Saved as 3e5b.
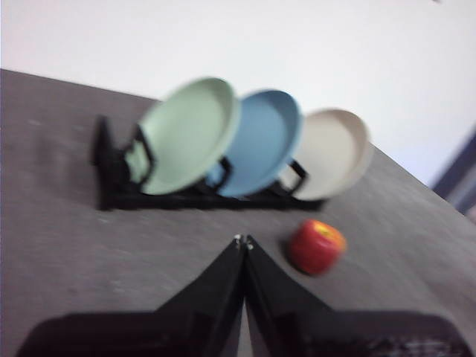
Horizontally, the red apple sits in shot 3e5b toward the right.
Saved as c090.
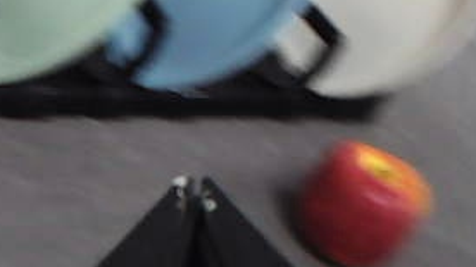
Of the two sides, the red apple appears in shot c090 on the right.
